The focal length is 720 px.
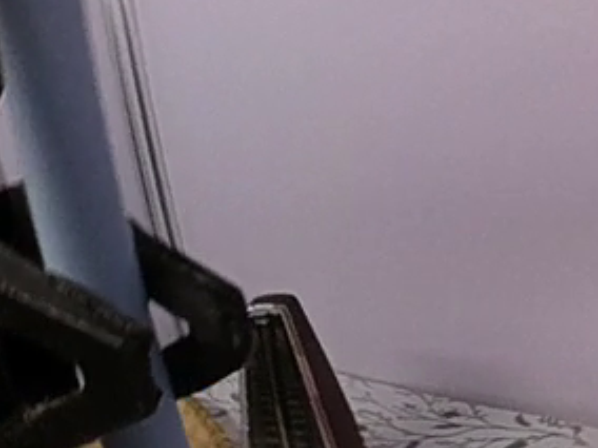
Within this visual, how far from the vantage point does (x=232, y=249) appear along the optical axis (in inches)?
36.00

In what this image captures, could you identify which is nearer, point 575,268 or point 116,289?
point 116,289

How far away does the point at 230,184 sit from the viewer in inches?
34.61

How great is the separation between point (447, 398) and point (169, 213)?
18.08 inches

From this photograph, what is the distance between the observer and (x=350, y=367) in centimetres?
83.3

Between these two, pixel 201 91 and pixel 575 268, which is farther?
pixel 201 91

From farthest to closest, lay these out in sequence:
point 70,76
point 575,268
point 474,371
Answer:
point 474,371
point 575,268
point 70,76

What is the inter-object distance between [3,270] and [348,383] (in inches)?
28.19

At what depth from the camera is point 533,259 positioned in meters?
0.624

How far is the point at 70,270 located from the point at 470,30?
21.01 inches

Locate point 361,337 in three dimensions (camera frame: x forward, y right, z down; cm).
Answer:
(80.6, 7.0, 12.9)

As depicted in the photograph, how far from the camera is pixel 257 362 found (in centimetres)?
54.3

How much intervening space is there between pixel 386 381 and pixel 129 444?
0.685 metres

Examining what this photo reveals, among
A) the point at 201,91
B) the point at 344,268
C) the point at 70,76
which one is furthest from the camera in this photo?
the point at 201,91

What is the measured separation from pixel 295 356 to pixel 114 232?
1.350 feet

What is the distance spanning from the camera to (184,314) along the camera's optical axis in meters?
0.140

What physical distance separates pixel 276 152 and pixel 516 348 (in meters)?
0.339

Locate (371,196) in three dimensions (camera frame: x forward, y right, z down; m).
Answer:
(0.732, 0.074, -0.028)

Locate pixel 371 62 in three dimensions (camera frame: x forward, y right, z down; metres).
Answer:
(0.681, 0.069, -0.157)

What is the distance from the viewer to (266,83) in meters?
0.785

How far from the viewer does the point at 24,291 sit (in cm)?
12.9

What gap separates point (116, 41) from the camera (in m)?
0.912
